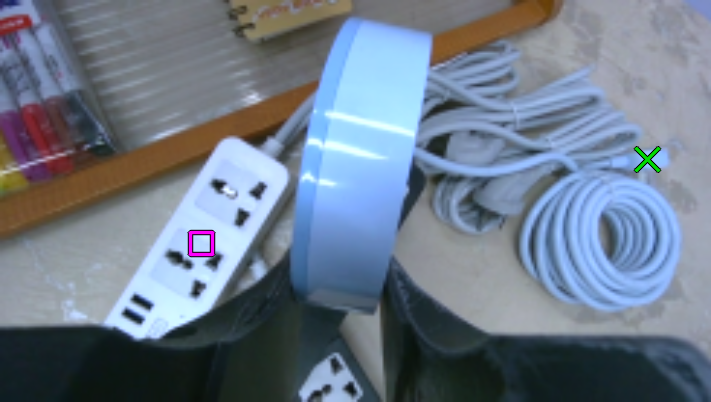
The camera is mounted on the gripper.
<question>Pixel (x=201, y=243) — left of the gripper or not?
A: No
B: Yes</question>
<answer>B: Yes</answer>
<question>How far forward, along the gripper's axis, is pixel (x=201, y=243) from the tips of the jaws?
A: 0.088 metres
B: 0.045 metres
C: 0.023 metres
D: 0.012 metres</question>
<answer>B: 0.045 metres</answer>
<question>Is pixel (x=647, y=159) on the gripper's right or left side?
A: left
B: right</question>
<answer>B: right</answer>
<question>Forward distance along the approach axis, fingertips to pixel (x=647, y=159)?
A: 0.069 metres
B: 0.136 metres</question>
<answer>B: 0.136 metres</answer>
